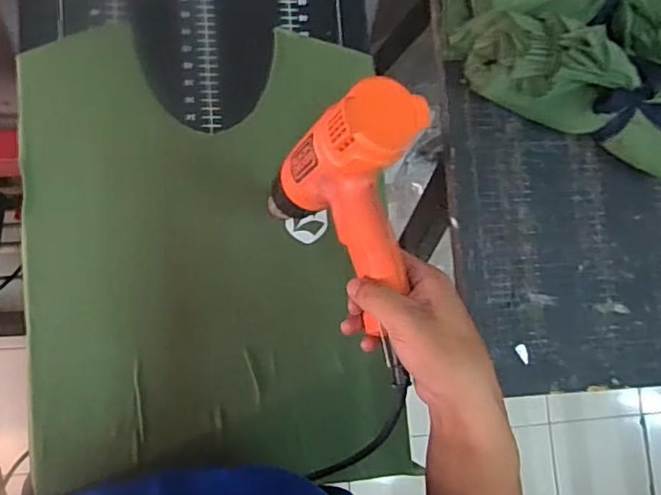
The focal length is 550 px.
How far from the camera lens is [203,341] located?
1.858ft

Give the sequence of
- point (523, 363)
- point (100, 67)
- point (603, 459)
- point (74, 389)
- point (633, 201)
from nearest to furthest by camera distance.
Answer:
point (74, 389)
point (100, 67)
point (523, 363)
point (633, 201)
point (603, 459)

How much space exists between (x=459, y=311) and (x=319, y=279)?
0.24m

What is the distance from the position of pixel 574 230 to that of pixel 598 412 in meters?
1.11

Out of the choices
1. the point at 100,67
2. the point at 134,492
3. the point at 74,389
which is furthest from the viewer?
the point at 100,67

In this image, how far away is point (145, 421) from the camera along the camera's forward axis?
1.755 ft

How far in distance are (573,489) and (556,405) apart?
0.22m

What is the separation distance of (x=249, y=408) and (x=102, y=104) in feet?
1.18

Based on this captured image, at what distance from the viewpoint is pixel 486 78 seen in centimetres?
68.6

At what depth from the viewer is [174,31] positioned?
0.61 meters

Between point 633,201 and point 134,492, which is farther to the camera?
point 633,201

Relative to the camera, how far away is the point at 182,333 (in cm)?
56.0

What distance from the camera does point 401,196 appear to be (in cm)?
149.0

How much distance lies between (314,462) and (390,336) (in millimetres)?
254

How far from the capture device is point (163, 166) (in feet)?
1.86

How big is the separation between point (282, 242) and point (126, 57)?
268mm

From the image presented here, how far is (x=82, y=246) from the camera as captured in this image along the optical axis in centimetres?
53.8

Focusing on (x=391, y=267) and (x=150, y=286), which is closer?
(x=391, y=267)

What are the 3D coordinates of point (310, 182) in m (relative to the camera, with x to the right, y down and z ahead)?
(-0.021, -0.055, 0.478)

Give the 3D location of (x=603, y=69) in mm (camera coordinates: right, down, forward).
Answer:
(270, -180, 644)

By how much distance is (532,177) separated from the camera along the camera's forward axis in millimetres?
725

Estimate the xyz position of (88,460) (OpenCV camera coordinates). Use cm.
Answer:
(-24.5, 21.6, 51.0)

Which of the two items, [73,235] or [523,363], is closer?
[73,235]
